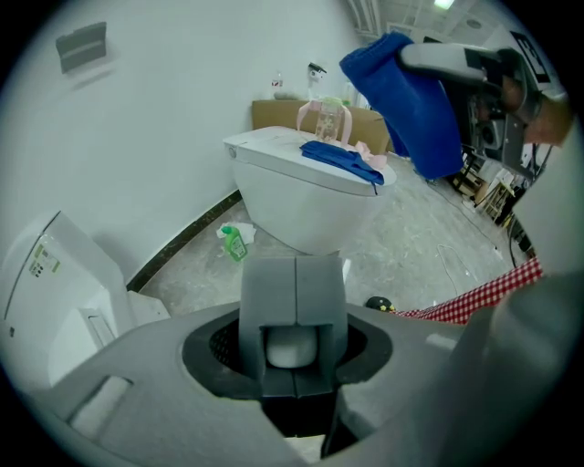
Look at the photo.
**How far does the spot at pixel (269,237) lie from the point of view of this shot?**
roughly 32.3 inches

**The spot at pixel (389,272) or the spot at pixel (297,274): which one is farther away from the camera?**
the spot at pixel (389,272)

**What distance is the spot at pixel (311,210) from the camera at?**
roughly 18.9 inches

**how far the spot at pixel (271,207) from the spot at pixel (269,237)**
roughly 9.9 inches

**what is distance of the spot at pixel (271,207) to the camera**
roughly 24.5 inches

